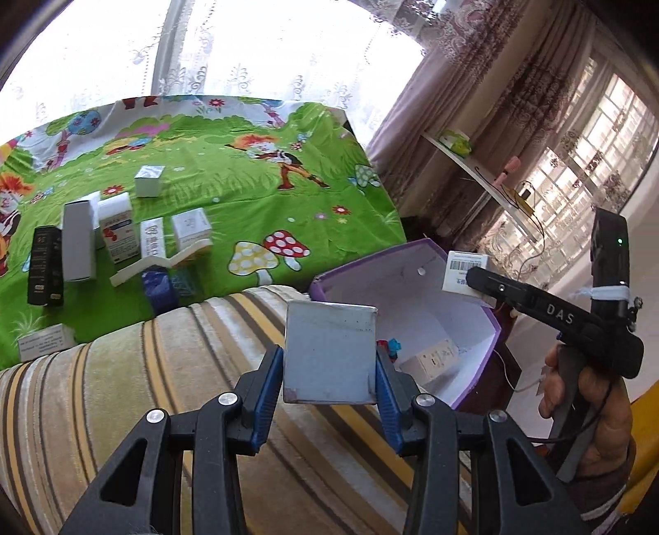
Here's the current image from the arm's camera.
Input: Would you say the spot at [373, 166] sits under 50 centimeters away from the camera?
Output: no
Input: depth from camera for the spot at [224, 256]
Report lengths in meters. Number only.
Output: 0.293
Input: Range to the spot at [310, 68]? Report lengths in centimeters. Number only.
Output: 63.3
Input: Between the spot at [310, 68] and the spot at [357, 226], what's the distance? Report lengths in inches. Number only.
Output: 26.7
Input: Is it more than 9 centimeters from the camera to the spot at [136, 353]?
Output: yes
